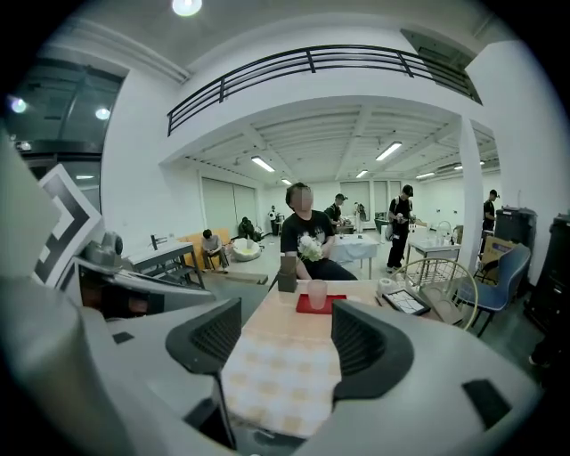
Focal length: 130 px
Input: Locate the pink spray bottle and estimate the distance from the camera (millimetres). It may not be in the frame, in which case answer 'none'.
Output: none
